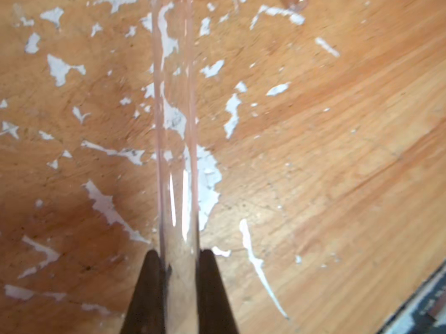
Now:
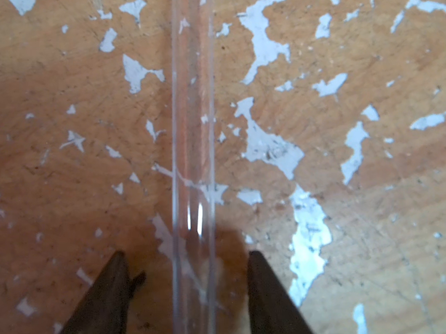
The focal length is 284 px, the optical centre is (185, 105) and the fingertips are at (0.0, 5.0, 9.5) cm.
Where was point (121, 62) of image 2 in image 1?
[46, 61]
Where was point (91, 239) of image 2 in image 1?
[32, 210]
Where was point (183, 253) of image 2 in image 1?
[112, 206]
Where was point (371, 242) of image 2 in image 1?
[247, 175]
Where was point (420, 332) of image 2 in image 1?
[282, 229]
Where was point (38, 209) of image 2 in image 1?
out of view
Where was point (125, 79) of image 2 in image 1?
[51, 75]
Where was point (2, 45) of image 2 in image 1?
out of view
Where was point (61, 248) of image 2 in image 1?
[5, 222]
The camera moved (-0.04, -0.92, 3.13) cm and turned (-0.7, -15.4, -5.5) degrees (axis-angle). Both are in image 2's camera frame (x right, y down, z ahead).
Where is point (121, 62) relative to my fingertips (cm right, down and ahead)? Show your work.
Same point in image 1: (46, 61)
Lens distortion: small, but non-square pixels can throw off triangulation
Estimated depth ≈ 10.4 cm
Right of the camera = (x - centre x) × depth / focal length = (121 - 185) × 10.4 / 284 = -2.3 cm
Down from the camera = (y - centre y) × depth / focal length = (62 - 105) × 10.4 / 284 = -1.6 cm
Offset = (right, down, depth) - fingertips = (-2.3, -1.6, 10.4) - (0.0, 5.0, 9.5) = (-2.3, -6.6, 0.9) cm
Between the fingers? no
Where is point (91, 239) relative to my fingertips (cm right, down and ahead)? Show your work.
Same point in image 1: (32, 210)
Lens distortion: small
With the camera's turn undone = (32, 210) rotated by (0.7, 15.4, 5.5) degrees = (112, 186)
Parallax in y = 186 - 239 = -53 px
Pixels from centre = 186 - 105 = 81 px
Depth = (focal length × move down - pixels from centre × move ahead) / parallax = (284 × (-0.92) - 81 × 3.13) / (-53) = (-261.28 - 253.53) / (-53) = -514.81 / (-53) = 9.7 cm
Right of the camera ≈ -3.2 cm
Down from the camera ≈ 4.3 cm
Offset = (right, down, depth) - fingertips = (-3.2, 4.3, 9.7) - (0.0, 5.0, 9.5) = (-3.2, -0.7, 0.2) cm
Between the fingers? maybe
